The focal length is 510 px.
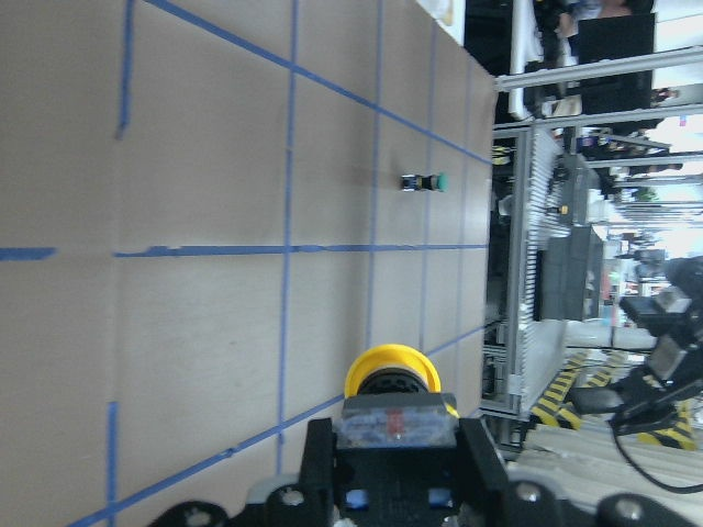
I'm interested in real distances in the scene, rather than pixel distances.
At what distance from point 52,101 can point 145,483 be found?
1.165ft

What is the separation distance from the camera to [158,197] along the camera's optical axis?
0.495m

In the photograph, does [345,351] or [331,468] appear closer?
[331,468]

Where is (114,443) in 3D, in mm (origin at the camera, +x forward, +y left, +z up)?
(465, 223, -164)

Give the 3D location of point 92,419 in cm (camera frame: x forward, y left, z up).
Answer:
(44.5, 23.3, -13.7)

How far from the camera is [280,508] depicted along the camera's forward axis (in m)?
0.107

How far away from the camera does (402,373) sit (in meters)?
0.192

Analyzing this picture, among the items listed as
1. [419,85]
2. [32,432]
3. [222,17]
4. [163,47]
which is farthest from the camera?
[419,85]

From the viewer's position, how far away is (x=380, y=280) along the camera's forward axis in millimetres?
908

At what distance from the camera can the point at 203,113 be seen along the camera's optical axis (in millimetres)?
538

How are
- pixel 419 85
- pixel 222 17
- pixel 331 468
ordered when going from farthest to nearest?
pixel 419 85 > pixel 222 17 > pixel 331 468

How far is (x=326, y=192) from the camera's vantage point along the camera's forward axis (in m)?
0.747

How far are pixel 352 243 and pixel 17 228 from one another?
0.494m

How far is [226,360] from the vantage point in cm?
58.5

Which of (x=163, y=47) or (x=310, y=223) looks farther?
(x=310, y=223)

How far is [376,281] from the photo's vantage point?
89.6 cm

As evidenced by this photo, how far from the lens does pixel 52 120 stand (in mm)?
406

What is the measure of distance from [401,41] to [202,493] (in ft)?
2.546

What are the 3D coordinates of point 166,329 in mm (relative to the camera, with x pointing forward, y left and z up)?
(510, 193, -67)

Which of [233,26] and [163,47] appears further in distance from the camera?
[233,26]

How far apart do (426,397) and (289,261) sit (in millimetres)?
535

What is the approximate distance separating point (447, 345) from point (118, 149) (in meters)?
0.923

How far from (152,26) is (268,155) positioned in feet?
0.635
